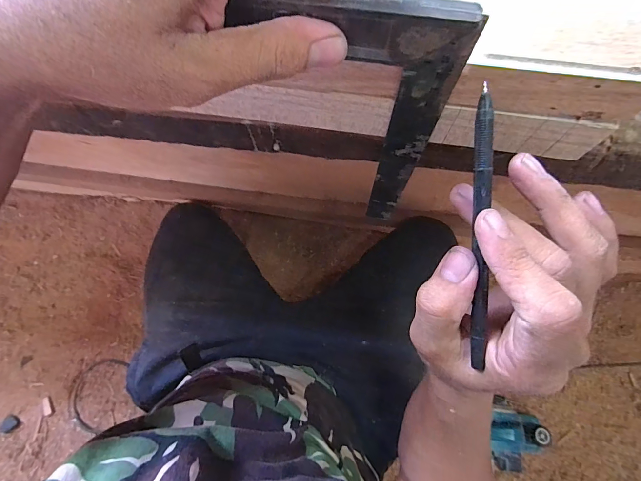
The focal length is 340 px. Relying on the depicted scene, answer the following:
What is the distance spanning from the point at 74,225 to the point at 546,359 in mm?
1098

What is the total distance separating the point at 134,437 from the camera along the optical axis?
0.269 meters

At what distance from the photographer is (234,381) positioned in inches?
15.11

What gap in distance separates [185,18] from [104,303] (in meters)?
0.997

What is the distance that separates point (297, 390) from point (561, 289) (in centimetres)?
33.5

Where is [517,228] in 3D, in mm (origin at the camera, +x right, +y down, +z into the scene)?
(95, -6, 162)

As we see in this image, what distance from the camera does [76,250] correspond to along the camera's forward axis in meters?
0.911

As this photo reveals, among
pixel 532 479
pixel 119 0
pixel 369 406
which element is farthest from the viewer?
pixel 532 479

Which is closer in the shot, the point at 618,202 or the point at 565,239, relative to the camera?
the point at 565,239

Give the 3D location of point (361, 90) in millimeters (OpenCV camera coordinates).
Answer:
(22, -82, 184)

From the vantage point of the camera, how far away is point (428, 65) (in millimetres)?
157

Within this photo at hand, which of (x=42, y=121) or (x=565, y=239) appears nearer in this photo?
(x=565, y=239)

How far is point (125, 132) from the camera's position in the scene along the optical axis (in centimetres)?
26.8

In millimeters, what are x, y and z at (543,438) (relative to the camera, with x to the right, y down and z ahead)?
(469, 417, 706)

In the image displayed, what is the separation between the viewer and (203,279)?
1.827 feet

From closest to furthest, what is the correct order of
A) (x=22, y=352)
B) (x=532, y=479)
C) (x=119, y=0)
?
(x=119, y=0)
(x=532, y=479)
(x=22, y=352)

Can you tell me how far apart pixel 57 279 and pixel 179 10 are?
1064 millimetres

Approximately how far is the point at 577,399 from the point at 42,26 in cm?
111.6

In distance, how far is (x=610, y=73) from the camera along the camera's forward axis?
15.0 cm

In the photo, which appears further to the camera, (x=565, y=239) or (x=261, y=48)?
(x=565, y=239)

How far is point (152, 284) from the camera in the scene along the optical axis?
58.0 centimetres

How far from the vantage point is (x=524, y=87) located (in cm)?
16.3

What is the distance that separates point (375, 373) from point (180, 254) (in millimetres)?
370
